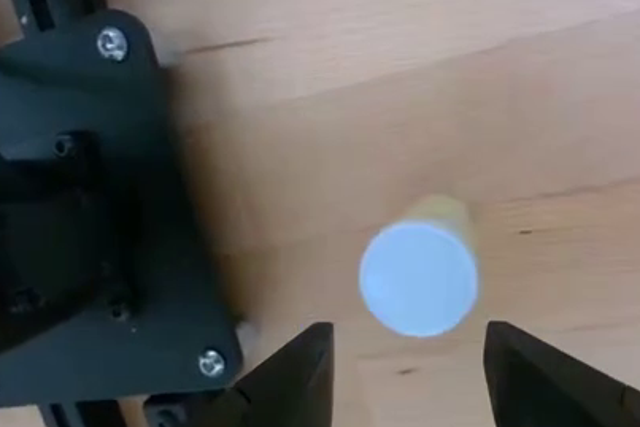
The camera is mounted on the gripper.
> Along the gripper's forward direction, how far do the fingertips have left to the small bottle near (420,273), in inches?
0.2
